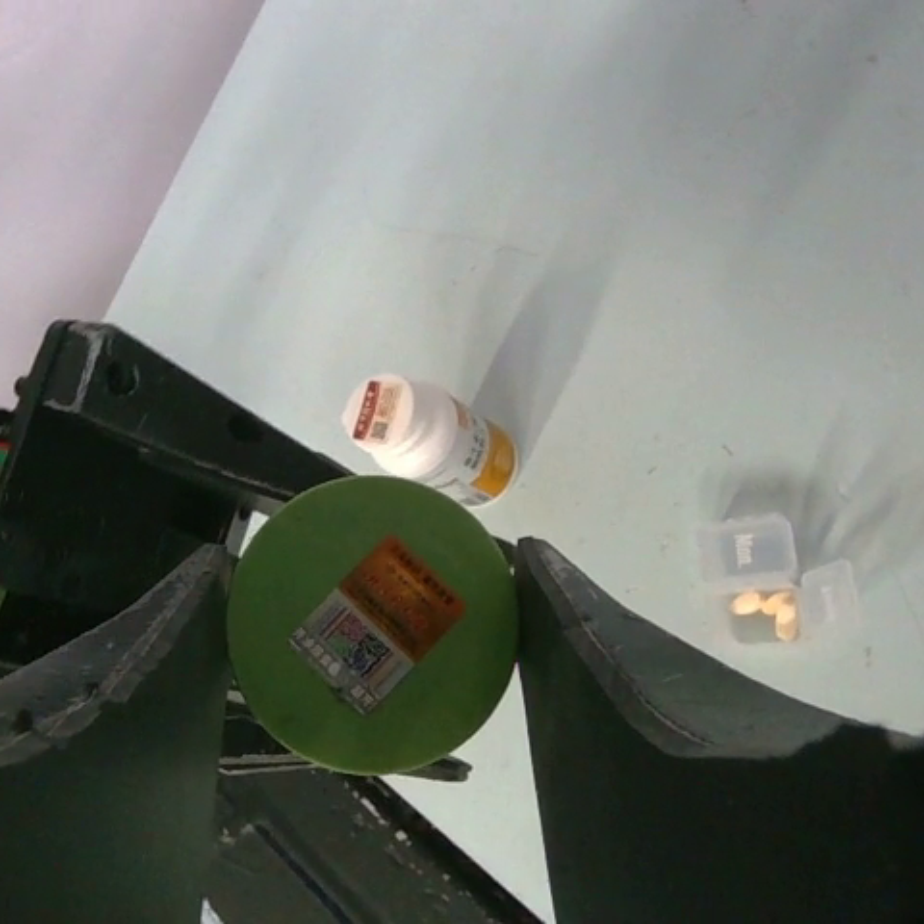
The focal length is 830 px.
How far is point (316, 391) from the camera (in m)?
0.57
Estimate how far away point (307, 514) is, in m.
0.13
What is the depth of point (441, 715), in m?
0.12
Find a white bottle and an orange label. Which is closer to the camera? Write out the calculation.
White bottle: pixel (416, 428), depth: about 39.2 cm
Orange label: pixel (410, 605), depth: about 12.7 cm
Depths: 12.7 < 39.2
Answer: orange label
